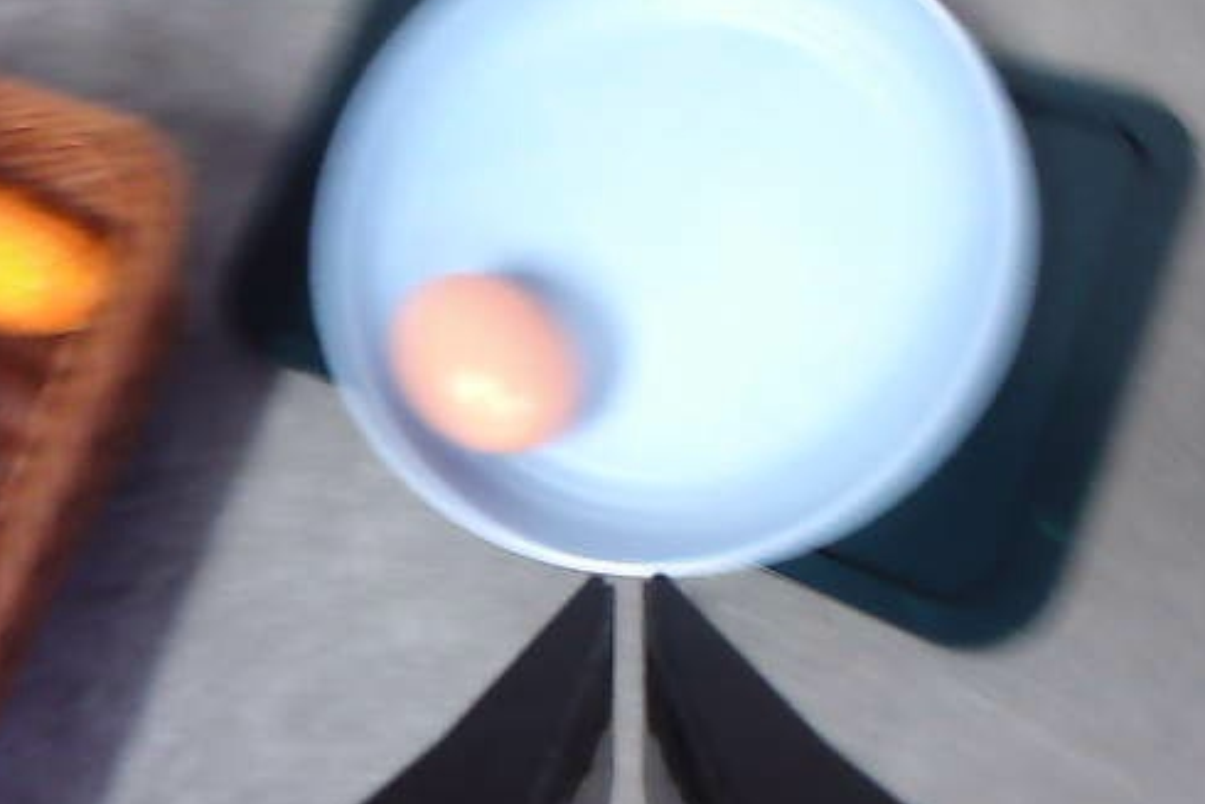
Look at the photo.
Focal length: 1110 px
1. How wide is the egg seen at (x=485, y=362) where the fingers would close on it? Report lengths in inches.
About 2 inches
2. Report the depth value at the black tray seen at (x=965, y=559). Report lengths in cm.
About 29 centimetres
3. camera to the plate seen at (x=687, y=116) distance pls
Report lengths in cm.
About 34 centimetres
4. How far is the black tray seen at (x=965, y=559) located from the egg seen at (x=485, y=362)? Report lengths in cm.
About 14 centimetres
